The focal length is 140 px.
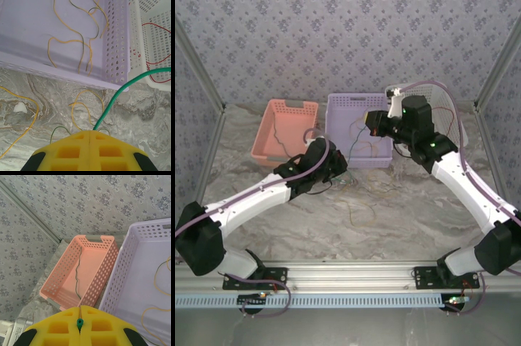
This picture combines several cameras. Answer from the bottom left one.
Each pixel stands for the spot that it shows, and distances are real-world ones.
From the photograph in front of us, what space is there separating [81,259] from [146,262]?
28.1 centimetres

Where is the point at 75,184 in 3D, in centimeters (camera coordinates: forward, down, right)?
(48.7, -27.0, -3.5)

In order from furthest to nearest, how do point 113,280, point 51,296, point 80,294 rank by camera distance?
point 51,296, point 80,294, point 113,280

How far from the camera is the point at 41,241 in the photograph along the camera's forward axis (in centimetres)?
80.8

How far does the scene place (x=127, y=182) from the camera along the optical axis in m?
0.413

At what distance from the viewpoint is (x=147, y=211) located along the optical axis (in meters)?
0.473

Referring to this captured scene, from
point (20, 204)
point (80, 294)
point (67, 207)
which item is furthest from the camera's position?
point (20, 204)

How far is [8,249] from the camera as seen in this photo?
2.189 feet

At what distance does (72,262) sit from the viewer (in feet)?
2.044

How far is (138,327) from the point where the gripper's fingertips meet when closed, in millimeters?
333

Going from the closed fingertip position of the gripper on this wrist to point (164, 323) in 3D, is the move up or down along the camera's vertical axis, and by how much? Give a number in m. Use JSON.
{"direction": "down", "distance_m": 0.114}

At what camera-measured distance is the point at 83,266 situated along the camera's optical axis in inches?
23.58

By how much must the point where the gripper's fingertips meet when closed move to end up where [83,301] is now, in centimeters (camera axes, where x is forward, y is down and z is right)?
(32.1, 8.7, -0.1)

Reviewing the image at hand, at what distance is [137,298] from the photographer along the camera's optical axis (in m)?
0.404

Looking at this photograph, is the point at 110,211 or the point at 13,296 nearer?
the point at 110,211

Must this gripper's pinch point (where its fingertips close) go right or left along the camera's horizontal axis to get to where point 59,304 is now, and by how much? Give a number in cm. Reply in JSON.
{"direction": "left", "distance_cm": 8.0}

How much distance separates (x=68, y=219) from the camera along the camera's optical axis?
67.4cm

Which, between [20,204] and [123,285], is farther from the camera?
[20,204]

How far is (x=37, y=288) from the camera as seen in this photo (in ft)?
2.276

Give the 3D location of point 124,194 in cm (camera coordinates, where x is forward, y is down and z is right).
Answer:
(44.9, -21.3, 12.4)

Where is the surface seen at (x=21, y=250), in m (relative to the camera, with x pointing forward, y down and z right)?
(0.721, -0.056, -0.338)

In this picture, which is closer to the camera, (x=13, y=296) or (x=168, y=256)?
(x=168, y=256)

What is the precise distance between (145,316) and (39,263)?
62.2 centimetres

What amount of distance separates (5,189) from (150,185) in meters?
0.618

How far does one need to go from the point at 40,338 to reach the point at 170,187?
46.9 cm

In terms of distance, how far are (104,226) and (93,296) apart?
12.61 inches

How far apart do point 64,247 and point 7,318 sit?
469 mm
